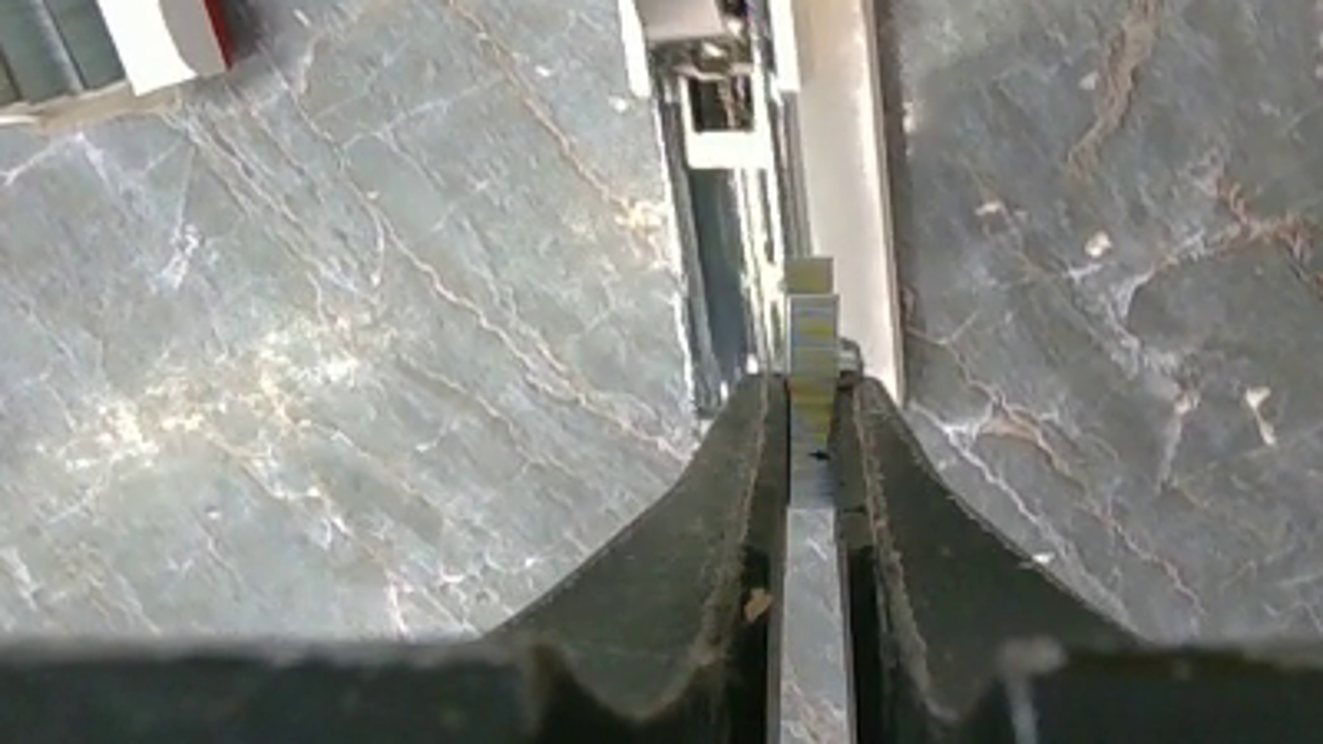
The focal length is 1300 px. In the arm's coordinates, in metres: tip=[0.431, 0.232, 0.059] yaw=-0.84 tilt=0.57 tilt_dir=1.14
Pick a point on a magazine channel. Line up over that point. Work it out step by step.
Magazine channel: at (716, 166)
Going straight down, the gripper lands at: (878, 275)
Offset right in the image ≈ -0.017 m
Offset up in the image ≈ 0.022 m
Image right, in the arm's axes = (cos(yaw), sin(yaw)) = (cos(-0.84), sin(-0.84)) = (0.667, -0.745)
Image up, in the arm's axes = (-sin(yaw), cos(yaw)) = (0.745, 0.667)
Move = offset right × image right + offset up × image up = -0.017 × (0.667, -0.745) + 0.022 × (0.745, 0.667) = (0.005, 0.027) m
Target = tip + move = (0.431, 0.232) + (0.005, 0.027) = (0.436, 0.259) m
Distance to move = √(0.005² + 0.027²) = 0.027 m
Already lined up (within 0.02 m)? 0.027 ≥ 0.02, so no
